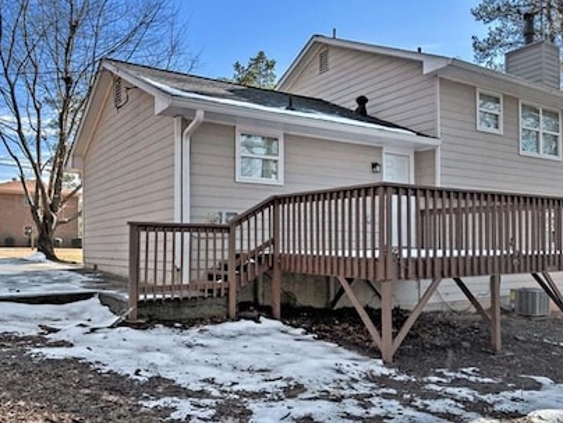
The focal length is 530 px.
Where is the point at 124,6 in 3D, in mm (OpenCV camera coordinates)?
(-5241, -6909, 19030)

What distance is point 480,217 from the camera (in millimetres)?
6742

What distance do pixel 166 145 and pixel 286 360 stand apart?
176 inches

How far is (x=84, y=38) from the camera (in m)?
18.6

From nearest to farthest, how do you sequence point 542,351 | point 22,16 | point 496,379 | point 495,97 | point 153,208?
point 496,379
point 542,351
point 153,208
point 495,97
point 22,16

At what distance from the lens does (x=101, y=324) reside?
21.7 feet

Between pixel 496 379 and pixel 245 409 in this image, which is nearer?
pixel 245 409

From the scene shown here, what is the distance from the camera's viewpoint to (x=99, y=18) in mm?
18763

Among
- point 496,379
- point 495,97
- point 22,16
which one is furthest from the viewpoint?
point 22,16

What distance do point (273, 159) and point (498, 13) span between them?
38.7ft

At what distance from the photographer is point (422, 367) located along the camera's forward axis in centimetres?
569

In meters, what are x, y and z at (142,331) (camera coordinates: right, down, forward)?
(-1.61, 1.41, 6.34)

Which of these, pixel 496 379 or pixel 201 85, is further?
pixel 201 85

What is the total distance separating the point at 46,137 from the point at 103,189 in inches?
312

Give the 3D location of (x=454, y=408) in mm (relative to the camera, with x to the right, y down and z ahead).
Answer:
(1476, 1674, 4314)

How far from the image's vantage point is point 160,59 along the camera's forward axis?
19901mm

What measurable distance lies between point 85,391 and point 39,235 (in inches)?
580

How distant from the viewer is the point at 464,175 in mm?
10432

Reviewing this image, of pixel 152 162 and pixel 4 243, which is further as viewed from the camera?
pixel 4 243

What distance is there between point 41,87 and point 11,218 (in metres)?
16.2

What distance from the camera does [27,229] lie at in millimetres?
31648

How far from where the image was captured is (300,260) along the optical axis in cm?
712

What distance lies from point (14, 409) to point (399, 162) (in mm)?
8203
